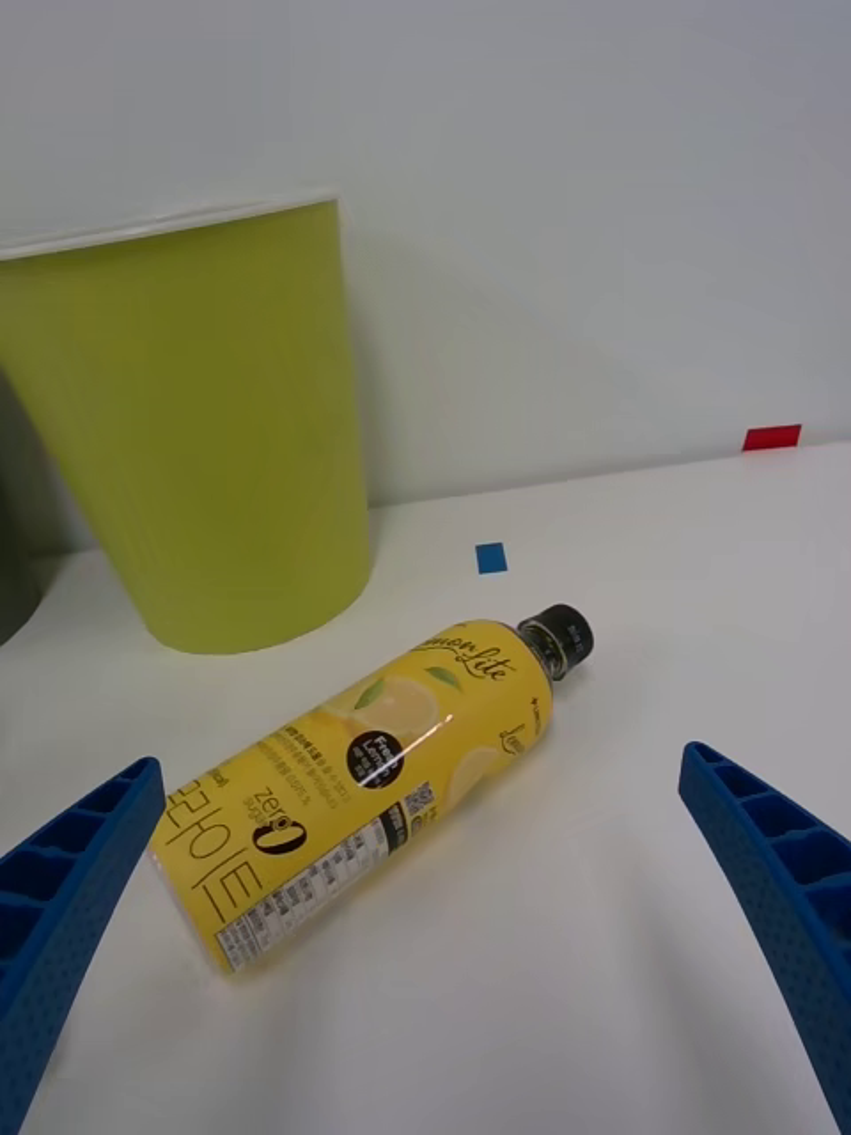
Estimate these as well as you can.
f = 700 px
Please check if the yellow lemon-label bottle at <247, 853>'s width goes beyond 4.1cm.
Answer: Yes
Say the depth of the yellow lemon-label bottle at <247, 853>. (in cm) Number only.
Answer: 22.4
